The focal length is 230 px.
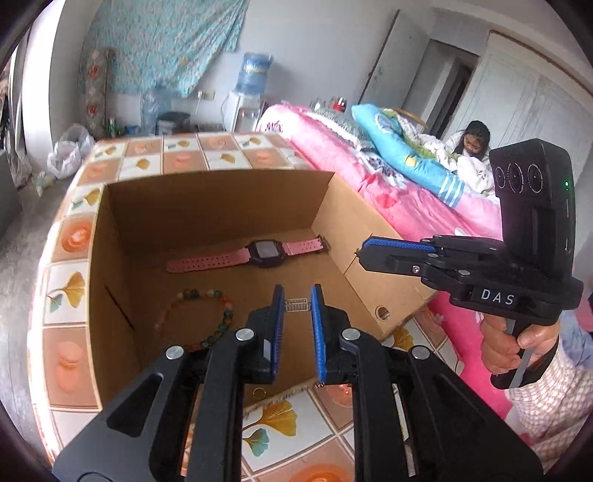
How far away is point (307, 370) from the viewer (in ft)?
0.711

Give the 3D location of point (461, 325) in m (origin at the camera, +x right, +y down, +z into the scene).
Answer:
(0.303, 0.166, 0.318)

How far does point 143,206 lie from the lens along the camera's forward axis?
209mm

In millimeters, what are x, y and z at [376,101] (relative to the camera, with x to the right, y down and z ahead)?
(1001, -1717, 2406)

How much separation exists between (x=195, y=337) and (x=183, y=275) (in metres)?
0.082

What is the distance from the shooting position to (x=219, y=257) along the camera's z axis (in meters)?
0.286

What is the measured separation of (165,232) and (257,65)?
6.044 feet

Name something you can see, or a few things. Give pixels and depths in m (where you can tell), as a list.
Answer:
- small silver clasp (296, 305): 0.130 m
- bead bracelet (192, 319)
- cardboard box (110, 259): 0.159 m

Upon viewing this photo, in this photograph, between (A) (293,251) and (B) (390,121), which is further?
(B) (390,121)

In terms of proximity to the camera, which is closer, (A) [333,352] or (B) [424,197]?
(A) [333,352]

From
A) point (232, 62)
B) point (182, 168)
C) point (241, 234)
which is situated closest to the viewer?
point (241, 234)

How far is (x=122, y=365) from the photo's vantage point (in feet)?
0.371

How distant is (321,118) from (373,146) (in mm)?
218

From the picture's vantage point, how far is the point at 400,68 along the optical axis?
6.959ft

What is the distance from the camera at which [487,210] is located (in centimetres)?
56.7

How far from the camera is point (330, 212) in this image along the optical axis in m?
0.342

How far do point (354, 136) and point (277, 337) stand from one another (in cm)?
74.5

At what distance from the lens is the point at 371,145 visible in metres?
0.752
